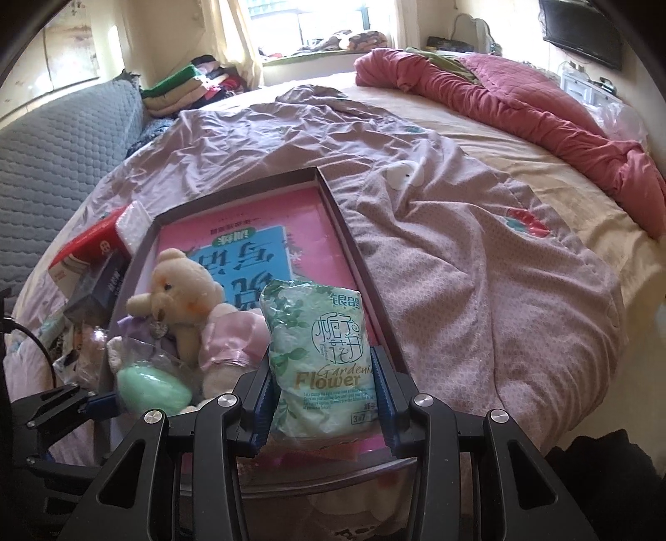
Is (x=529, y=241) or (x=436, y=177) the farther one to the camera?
(x=436, y=177)

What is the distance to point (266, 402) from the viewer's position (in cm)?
8.5

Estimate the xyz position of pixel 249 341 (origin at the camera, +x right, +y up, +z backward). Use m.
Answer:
(-0.044, -0.032, -0.137)

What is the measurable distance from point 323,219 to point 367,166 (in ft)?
0.434

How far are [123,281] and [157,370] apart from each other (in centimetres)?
14.7

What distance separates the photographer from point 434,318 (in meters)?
0.167

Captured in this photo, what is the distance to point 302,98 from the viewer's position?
606 millimetres

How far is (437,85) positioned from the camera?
57.6 centimetres

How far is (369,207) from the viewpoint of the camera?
248mm

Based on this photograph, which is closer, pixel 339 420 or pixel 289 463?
pixel 339 420

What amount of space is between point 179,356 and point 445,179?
0.317 m

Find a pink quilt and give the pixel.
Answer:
[520, 104]

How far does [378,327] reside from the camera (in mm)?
162

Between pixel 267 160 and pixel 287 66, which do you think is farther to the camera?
pixel 287 66

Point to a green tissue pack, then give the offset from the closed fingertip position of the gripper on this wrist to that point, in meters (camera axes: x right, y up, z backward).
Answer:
(321, 358), offset (-0.004, 0.008, 0.031)

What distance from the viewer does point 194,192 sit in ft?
1.216

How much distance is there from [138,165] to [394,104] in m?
0.752

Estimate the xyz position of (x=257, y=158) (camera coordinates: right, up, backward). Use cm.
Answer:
(-11.7, 21.0, -38.1)

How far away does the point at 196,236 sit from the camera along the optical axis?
27.2 centimetres
